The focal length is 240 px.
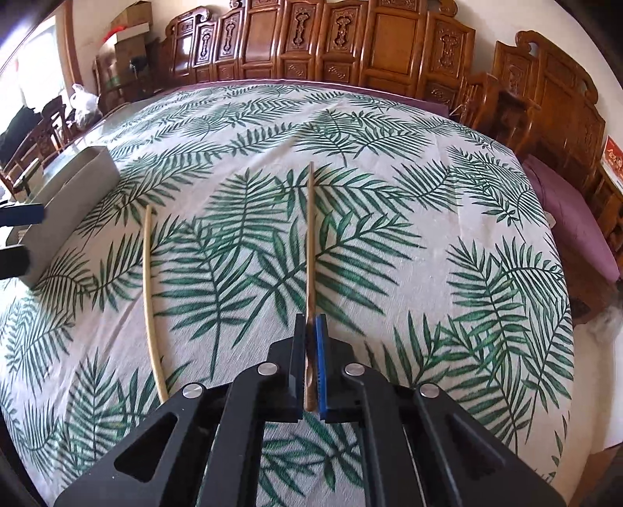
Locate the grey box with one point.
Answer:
(74,187)

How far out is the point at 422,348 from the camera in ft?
0.399

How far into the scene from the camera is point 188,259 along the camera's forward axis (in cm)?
15.8

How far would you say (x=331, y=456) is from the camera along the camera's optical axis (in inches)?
3.51

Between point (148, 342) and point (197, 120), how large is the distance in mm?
379

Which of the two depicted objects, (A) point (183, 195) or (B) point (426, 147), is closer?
(A) point (183, 195)

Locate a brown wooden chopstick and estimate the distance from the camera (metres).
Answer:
[310,234], 0.167 metres

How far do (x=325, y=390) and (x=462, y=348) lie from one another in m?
0.100

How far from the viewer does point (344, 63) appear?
2.671 feet

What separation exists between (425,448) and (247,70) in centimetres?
154.3

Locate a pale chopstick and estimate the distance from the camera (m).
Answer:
(147, 296), 0.137 m

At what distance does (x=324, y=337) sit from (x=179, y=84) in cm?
198.4

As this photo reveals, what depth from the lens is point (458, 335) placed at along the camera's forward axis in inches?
4.91

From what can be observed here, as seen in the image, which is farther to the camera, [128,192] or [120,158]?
[120,158]

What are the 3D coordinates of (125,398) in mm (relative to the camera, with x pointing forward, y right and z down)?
(97, -114, 83)

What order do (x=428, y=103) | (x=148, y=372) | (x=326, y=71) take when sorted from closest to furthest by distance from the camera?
(x=148, y=372), (x=428, y=103), (x=326, y=71)

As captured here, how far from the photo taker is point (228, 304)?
0.138 meters

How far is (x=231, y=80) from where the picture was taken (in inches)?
41.94

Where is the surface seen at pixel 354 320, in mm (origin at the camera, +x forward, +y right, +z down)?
(133, 26, 33)

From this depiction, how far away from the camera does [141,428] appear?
45mm
